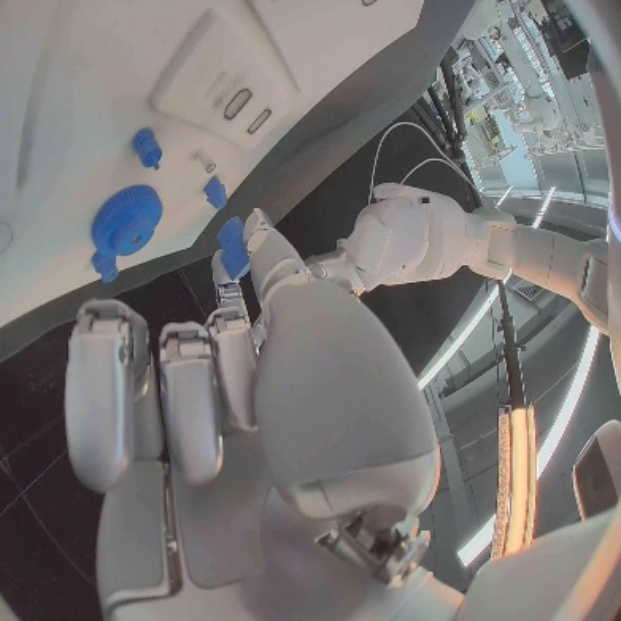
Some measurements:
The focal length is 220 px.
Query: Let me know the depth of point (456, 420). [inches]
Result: Around 95.5 in
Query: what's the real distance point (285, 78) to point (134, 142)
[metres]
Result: Around 0.117 m
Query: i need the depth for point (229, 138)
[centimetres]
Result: Around 14.8 cm
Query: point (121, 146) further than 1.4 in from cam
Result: Yes
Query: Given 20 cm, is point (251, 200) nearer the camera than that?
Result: No
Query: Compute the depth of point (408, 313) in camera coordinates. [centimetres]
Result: Around 117.4 cm
